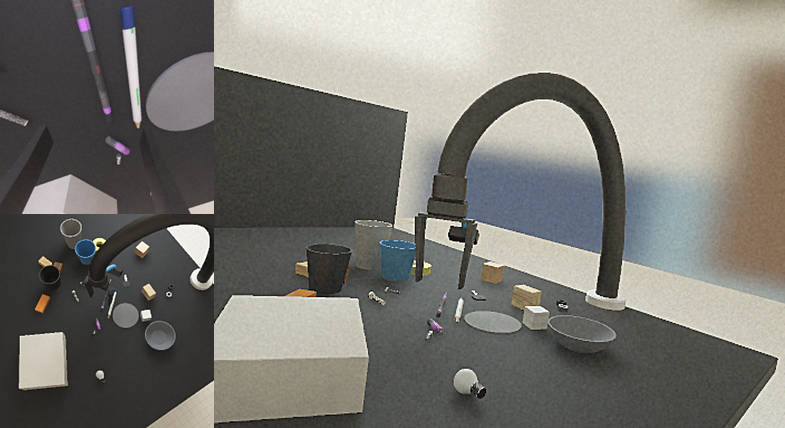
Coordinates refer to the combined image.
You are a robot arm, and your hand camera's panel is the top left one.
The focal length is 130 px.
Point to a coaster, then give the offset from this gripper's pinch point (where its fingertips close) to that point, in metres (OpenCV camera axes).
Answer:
(195, 91), offset (0.105, -0.040, 0.030)

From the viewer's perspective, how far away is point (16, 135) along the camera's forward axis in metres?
0.183

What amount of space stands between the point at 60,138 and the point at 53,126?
2.5cm

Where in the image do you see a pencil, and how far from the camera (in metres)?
[92, 54], 0.109 metres

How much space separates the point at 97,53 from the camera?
0.115 m

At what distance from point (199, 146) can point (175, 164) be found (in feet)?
0.192

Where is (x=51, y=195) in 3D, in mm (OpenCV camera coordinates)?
(-108, 172, 248)

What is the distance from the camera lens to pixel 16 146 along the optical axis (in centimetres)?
20.0

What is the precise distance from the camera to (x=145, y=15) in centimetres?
9.9

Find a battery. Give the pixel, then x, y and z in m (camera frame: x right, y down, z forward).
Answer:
[117, 145], at (0.015, 0.056, 0.185)

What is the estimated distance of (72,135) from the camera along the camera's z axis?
0.607ft

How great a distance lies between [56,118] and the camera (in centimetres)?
16.3

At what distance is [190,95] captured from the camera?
140mm

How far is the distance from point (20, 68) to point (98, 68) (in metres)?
0.075

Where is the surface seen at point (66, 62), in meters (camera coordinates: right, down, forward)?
(-0.038, -0.042, 0.120)

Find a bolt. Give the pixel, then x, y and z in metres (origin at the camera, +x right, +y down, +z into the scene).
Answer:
(1,113), at (-0.120, 0.007, 0.147)

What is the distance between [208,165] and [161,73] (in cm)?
23.6

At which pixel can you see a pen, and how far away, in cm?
(131, 60), 11.0 cm

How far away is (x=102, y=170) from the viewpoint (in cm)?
25.0
